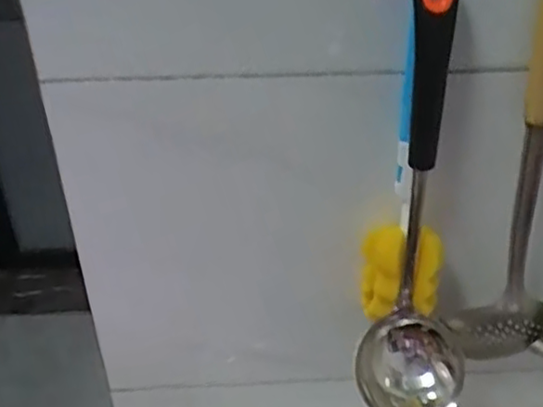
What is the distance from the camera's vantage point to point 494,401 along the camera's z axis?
65.5cm

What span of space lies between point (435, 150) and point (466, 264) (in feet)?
0.819

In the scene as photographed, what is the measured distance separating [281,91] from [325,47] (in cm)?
25.1

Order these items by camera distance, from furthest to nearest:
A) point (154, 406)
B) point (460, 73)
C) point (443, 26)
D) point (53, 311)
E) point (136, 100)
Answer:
point (53, 311) > point (154, 406) > point (136, 100) > point (460, 73) > point (443, 26)

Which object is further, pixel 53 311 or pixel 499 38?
pixel 53 311

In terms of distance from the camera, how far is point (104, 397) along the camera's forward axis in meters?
1.705

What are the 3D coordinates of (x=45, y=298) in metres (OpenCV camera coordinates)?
(-0.675, 0.286, 2.073)

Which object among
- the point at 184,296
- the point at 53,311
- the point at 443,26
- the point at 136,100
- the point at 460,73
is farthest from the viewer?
the point at 53,311

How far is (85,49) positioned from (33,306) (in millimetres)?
1882

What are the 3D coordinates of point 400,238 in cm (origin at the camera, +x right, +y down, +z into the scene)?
(9.6, 2.6, 49.6)

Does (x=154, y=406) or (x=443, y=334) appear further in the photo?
(x=154, y=406)

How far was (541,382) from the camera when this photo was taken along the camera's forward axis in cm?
65.5

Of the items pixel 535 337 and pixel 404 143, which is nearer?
pixel 404 143

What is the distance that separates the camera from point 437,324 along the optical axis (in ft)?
1.695

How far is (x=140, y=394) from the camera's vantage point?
2.065ft

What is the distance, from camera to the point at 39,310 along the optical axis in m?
2.097

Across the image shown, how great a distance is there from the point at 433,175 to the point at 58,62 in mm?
254

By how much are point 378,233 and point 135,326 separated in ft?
1.353

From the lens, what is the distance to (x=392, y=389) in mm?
502

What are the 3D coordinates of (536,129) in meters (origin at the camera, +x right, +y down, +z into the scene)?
(0.181, -0.051, 0.450)

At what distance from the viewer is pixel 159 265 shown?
28.96 inches

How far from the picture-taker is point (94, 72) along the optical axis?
42.9 cm

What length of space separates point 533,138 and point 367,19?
0.329 metres
